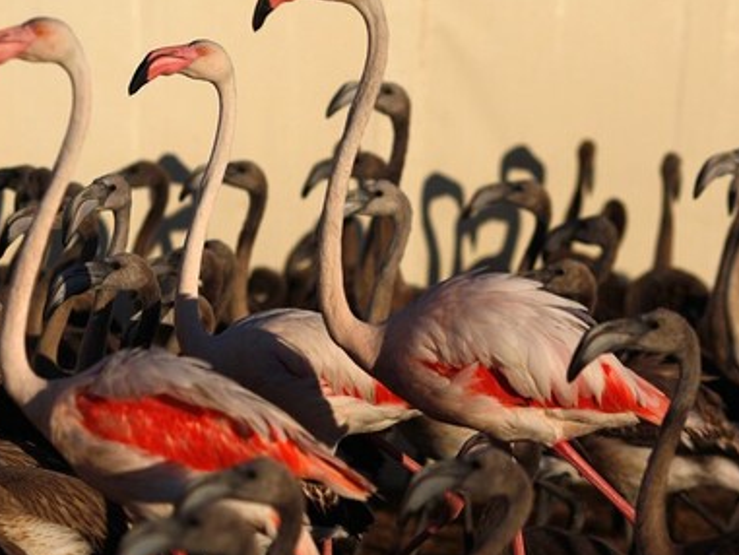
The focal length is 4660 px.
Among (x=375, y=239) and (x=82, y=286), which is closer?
(x=82, y=286)

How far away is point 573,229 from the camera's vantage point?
25.2m

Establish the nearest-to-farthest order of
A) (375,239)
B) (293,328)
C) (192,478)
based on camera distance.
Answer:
1. (192,478)
2. (293,328)
3. (375,239)

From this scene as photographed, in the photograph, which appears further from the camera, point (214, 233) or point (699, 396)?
point (214, 233)

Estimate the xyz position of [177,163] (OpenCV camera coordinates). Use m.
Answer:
(-1.06, -0.63, 25.69)

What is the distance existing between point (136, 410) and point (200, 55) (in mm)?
2941

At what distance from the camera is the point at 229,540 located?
12617 millimetres

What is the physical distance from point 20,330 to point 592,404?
8.90 ft

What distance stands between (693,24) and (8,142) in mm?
4039

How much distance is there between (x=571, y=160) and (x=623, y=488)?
689 cm

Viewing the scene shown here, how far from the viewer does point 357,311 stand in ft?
78.2

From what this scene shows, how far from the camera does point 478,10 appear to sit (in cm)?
2624

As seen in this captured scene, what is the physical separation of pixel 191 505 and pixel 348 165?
17.3ft

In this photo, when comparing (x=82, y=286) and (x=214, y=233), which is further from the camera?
(x=214, y=233)

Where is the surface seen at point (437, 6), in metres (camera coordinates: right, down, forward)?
(0.38, -1.52, 26.14)

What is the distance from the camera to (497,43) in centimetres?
2638

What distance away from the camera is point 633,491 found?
20.1 meters

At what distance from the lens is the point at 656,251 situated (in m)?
26.7

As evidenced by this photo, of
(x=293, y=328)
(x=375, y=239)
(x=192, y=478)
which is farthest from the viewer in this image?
(x=375, y=239)

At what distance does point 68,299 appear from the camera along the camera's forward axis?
20351 millimetres

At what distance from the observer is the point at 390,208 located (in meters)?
21.4

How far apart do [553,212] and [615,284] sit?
1.05m

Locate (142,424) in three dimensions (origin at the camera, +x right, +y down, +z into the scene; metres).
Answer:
(-0.75, 0.48, 15.38)
